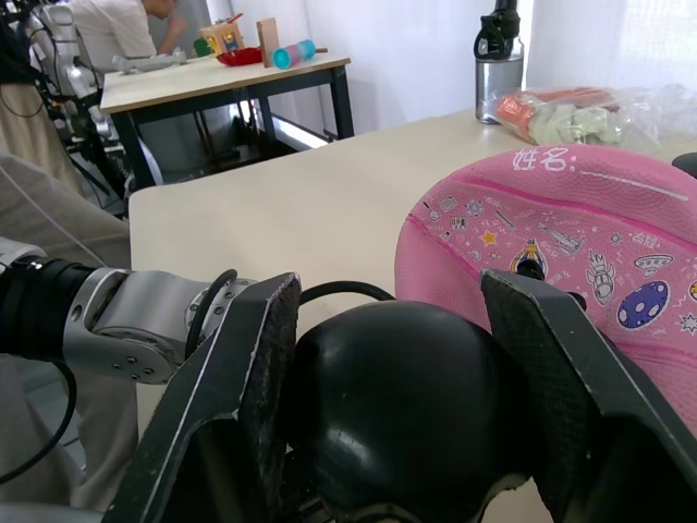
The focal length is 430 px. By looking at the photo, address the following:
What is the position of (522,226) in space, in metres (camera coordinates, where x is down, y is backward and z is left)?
(-0.017, -0.229, -0.093)

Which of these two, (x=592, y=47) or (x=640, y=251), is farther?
(x=592, y=47)

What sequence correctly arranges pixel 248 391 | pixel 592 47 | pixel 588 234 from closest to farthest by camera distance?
pixel 248 391
pixel 588 234
pixel 592 47

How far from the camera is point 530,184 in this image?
0.745ft

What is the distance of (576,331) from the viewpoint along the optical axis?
65 millimetres

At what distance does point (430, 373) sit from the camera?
0.229 feet

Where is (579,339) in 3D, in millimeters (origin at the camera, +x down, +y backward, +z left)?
(12, -64, -35)

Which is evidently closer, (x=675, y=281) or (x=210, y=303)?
(x=675, y=281)

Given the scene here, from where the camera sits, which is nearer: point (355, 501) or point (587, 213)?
point (355, 501)

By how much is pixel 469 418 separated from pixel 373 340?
2.0 centimetres

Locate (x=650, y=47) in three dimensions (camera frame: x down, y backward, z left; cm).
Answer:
(-32.8, -65.8, -46.9)

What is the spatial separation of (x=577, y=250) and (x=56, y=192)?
69.9cm

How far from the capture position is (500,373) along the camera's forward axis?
0.241 feet

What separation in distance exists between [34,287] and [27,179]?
19.14 inches

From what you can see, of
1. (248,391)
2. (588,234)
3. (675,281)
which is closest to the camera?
(248,391)

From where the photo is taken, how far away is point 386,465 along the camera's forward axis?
0.06 metres

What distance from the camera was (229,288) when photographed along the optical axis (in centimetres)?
25.8

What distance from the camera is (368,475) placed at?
6.1 cm

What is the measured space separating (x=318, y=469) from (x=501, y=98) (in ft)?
2.58

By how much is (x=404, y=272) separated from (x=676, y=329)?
13.3cm

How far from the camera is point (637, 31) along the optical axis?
67.0 centimetres

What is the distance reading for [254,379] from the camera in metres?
0.06
